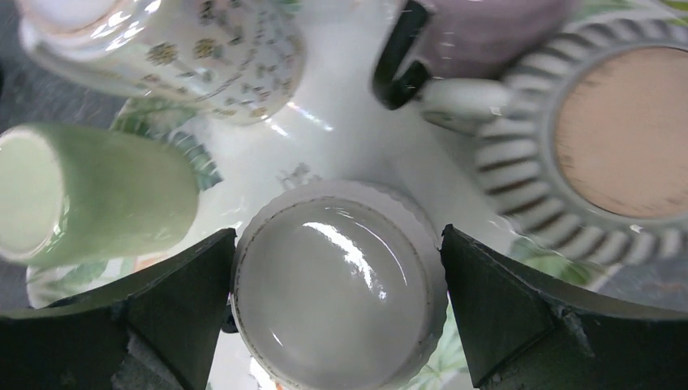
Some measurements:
Camera distance of the mug located at (x=208, y=54) in centimetres?
16.3 cm
Give me the fingertip distance to the leaf-print tray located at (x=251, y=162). [centimetres]
12.2 cm
Estimate the left/right move needed to align the gripper with the mug located at (x=208, y=54). [centimetres]
6.1 cm left
